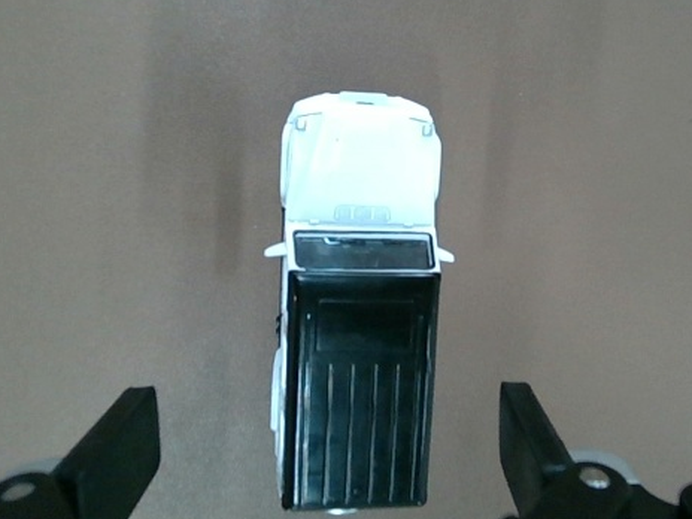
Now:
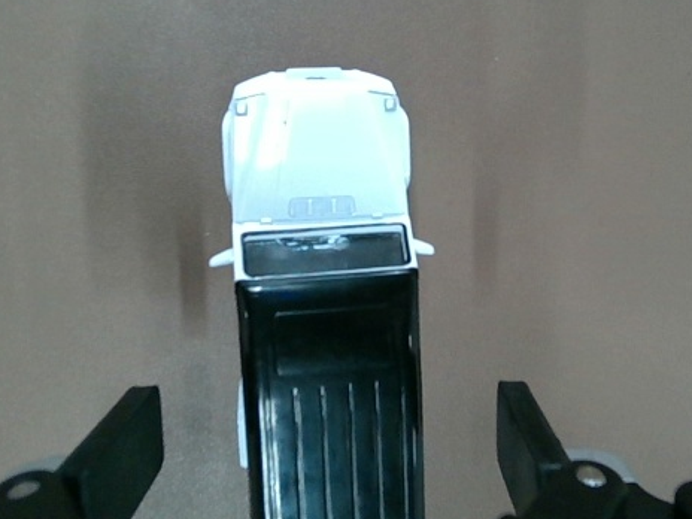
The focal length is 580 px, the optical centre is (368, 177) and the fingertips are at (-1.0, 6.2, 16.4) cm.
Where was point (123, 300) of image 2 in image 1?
[177, 276]
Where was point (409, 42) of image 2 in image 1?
[445, 74]
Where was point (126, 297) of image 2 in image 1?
[180, 274]
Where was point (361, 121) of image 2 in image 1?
[401, 143]
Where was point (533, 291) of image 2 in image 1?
[536, 292]
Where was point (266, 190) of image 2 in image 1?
[316, 195]
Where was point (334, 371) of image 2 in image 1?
[364, 352]
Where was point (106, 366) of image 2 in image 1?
[158, 333]
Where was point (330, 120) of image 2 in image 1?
[375, 139]
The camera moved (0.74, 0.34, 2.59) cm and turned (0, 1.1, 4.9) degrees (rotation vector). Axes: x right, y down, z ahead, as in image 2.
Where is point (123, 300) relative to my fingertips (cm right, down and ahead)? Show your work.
Match in image 1: (177, 276)
Lens distortion: small
Corrected for the turn = (177, 276) rotated by (0, -1.1, -4.9) degrees = (174, 293)
Shift in x = 174 - 123 = 51 px
Pixels from centre = 174 - 368 = -194 px
Depth = (focal length · move right - pixels from centre · move ahead) / shift = (580 · 0.74 - (-194) · 2.59) / 51 = (429.2 - (-502.46)) / 51 = 931.66 / 51 = 18.3 cm
Right of the camera = (x - centre x) · depth / focal length = (123 - 368) · 18.3 / 580 = -7.7 cm
Down from the camera = (y - centre y) · depth / focal length = (300 - 177) · 18.3 / 580 = 3.9 cm
From the fingertips = (right, down, depth) - fingertips = (-7.7, 3.9, 18.3) - (-1.0, 6.2, 16.4) = (-6.7, -2.3, 1.9) cm
Between the fingers? no
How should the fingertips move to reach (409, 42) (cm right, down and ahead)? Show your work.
Match in image 1: (445, 74)
Lens distortion: small
Corrected for the turn = (445, 74) rotated by (0, -1.1, -4.9) degrees = (425, 69)
Shift in y = 69 - 42 = 27 px
Pixels from centre = 69 - 177 = -108 px
Depth = (focal length · move down - pixels from centre · move ahead) / shift = (580 · 0.34 - (-108) · 2.59) / 27 = (197.2 - (-279.72)) / 27 = 476.92 / 27 = 17.7 cm
Right of the camera = (x - centre x) · depth / focal length = (409 - 368) · 17.7 / 580 = 1.3 cm
Down from the camera = (y - centre y) · depth / focal length = (42 - 177) · 17.7 / 580 = -4.1 cm
From the fingertips = (right, down, depth) - fingertips = (1.3, -4.1, 17.7) - (-1.0, 6.2, 16.4) = (2.3, -10.3, 1.3) cm
Between the fingers? no
